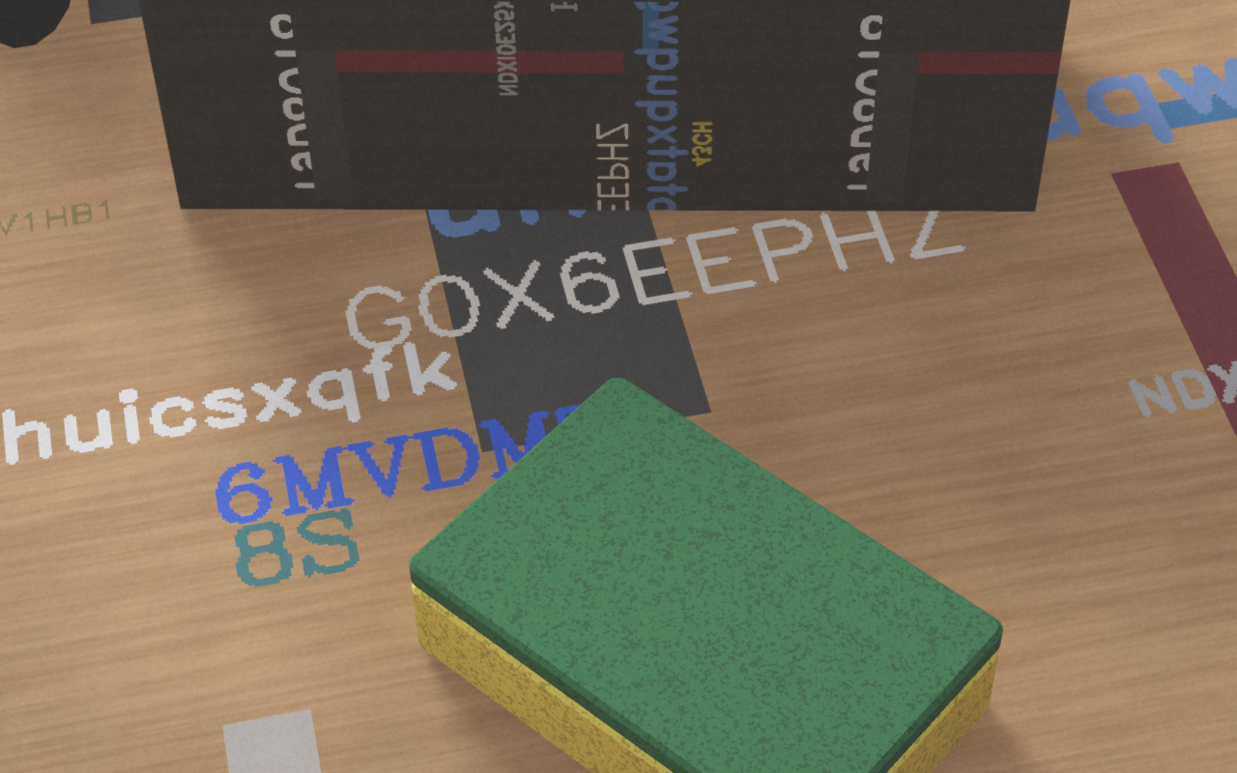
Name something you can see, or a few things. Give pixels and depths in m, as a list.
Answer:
- sponge (695, 611): 0.472 m

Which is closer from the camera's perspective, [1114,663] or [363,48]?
[1114,663]

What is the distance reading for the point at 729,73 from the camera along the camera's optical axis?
0.543m

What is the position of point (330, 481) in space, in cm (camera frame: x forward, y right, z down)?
(52.7, -5.9, 2.0)

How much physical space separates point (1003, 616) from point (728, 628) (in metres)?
0.066

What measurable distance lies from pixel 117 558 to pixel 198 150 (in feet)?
0.324

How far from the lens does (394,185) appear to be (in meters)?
0.570

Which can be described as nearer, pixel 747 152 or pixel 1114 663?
pixel 1114 663

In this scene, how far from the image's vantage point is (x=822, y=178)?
1.858 feet

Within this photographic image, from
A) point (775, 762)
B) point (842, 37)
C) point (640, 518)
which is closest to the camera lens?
point (775, 762)

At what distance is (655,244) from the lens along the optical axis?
1.867ft

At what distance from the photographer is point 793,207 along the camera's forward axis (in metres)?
0.573

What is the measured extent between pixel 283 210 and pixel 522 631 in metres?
0.148

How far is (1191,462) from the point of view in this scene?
0.529 metres

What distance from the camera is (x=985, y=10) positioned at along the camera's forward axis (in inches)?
20.79

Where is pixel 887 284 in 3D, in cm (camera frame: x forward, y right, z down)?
(56.1, 5.9, -2.2)

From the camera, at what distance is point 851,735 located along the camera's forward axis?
0.455m
